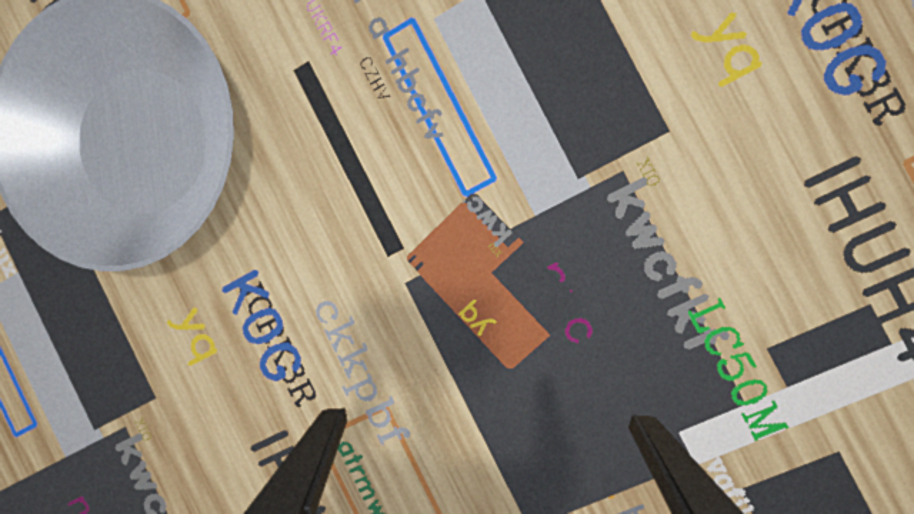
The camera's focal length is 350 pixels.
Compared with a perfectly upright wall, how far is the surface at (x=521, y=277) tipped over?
90°.
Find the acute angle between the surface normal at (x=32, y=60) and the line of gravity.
36°.
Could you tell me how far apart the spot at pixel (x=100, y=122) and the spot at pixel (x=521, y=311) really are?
27.8 cm.
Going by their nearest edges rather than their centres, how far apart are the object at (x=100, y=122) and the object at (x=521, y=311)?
10.3 cm.
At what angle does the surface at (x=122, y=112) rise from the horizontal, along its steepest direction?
0°.
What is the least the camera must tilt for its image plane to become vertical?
83°.
